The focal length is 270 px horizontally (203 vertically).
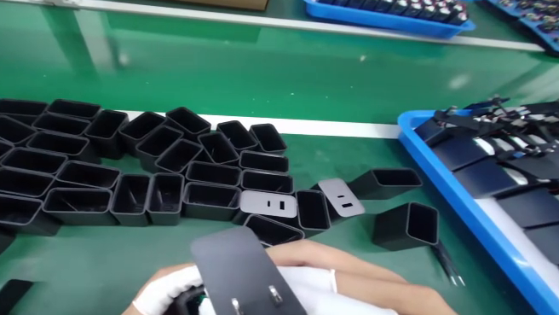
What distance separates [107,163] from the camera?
0.29 metres

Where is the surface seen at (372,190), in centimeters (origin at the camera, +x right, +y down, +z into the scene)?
(11.5, 5.8, 38.0)

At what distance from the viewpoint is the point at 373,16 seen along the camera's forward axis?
2.511 feet

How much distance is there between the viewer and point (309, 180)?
367 millimetres

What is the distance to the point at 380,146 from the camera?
0.46 m

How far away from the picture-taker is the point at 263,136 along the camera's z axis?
1.108ft

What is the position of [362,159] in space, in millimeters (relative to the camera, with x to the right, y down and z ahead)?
(114, 7, 427)

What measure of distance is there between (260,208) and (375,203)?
7.26 inches

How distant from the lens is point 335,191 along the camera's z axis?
301mm

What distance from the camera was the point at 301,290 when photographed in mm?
103

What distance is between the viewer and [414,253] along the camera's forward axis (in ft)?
1.10

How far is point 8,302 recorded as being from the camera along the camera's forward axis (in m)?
0.16

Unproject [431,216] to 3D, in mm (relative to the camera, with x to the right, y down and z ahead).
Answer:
(153, 84, 317)
